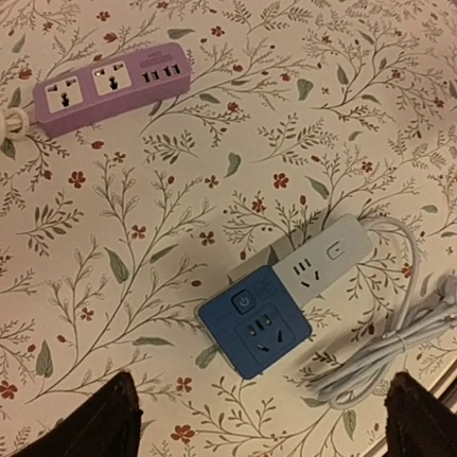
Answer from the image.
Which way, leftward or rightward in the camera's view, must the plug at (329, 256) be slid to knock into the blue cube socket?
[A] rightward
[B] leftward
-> B
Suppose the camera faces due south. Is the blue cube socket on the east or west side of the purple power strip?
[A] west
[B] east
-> A
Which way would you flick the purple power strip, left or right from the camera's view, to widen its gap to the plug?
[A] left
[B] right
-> A
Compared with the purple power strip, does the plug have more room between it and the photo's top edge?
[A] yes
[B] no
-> A
